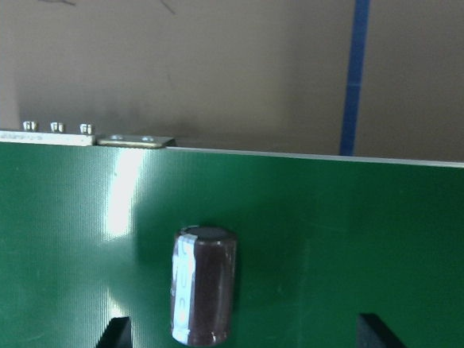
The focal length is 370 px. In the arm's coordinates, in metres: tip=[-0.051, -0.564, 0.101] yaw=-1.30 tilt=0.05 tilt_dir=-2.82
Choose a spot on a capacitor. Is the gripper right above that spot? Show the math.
Capacitor: pixel (205, 249)
Going straight down, the gripper lands at: (235, 291)
Offset right in the image ≈ -0.016 m
Offset up in the image ≈ 0.026 m
Image right, in the arm's axes = (cos(yaw), sin(yaw)) = (cos(-1.30), sin(-1.30)) = (0.267, -0.964)
Image up, in the arm's axes = (-sin(yaw), cos(yaw)) = (0.964, 0.267)
Move = offset right * image right + offset up * image up = -0.016 * (0.267, -0.964) + 0.026 * (0.964, 0.267) = (0.021, 0.022) m
New position = tip + move = (-0.051, -0.564) + (0.021, 0.022) = (-0.030, -0.542) m
Length of the move = sqrt(0.021^2 + 0.022^2) = 0.030 m
Lined up (within 0.02 m)? 0.030 >= 0.02, so no
